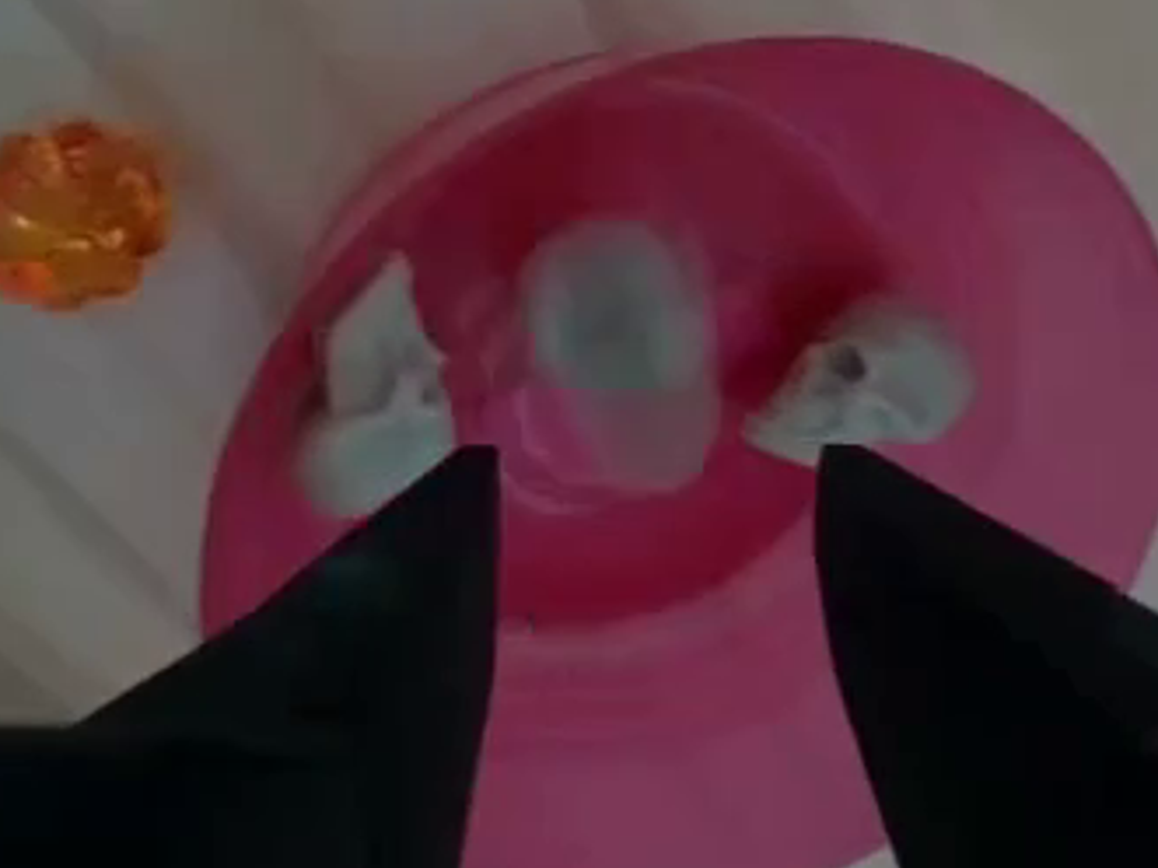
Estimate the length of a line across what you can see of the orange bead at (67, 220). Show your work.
Real size ~ 2.0 cm
Edges: (45, 132), (87, 299)
Size in the image = sqrt((87 - 45)**2 + (299 - 132)**2) = 172 px
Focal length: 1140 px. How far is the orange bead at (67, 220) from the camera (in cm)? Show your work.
Distance from the camera = focal length * real size / size in the image = 1140 * 2.0 / 172 = 13.3 cm
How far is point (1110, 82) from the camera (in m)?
0.17
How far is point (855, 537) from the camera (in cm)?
9.2
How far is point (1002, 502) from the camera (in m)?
0.16
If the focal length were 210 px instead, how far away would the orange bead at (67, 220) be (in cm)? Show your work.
Distance from the camera = focal length * real size / size in the image = 210 * 2.0 / 172 = 2.4 cm
